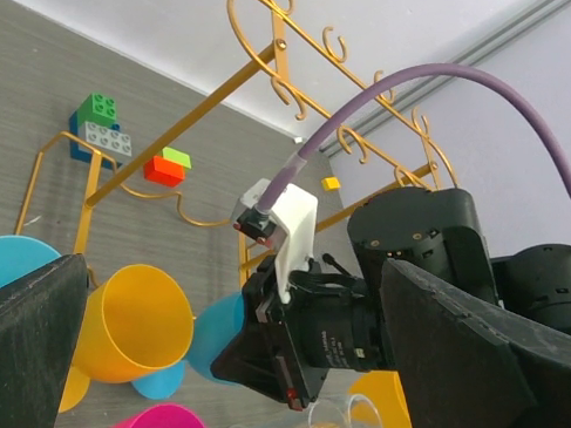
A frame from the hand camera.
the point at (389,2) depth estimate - 85.8 cm
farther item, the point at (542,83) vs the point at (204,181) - the point at (542,83)
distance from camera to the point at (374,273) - 28.3 cm
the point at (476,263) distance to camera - 27.2 cm
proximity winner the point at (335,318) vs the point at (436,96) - the point at (335,318)
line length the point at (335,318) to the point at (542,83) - 78.4 cm
